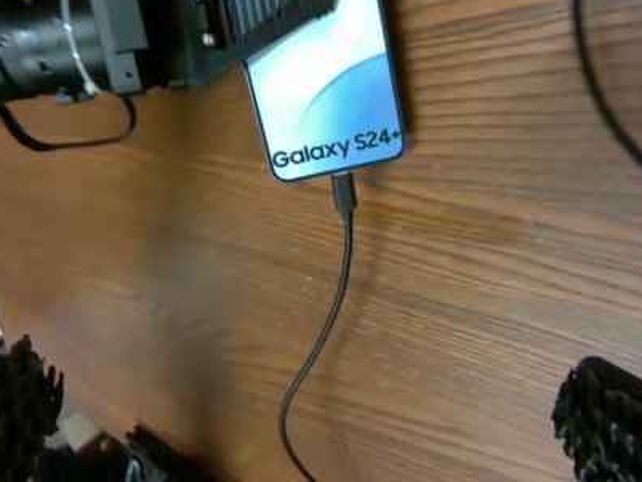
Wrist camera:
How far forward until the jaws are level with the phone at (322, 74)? Around 196 mm.
